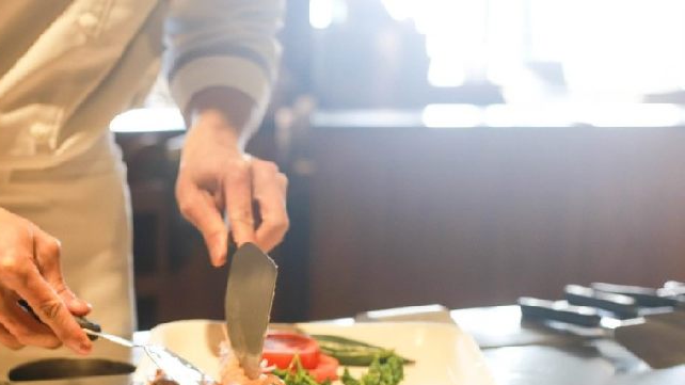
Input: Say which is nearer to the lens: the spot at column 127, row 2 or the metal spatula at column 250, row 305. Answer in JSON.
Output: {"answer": "metal spatula at column 250, row 305"}
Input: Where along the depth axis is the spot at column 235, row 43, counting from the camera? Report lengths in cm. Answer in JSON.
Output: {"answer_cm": 160.5}
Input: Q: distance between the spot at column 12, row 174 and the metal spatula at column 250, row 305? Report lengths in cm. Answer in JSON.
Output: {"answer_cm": 38.4}
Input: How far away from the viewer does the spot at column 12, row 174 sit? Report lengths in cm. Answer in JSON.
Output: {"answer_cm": 151.7}
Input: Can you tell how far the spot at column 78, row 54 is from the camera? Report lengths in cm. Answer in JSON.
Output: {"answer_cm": 144.5}
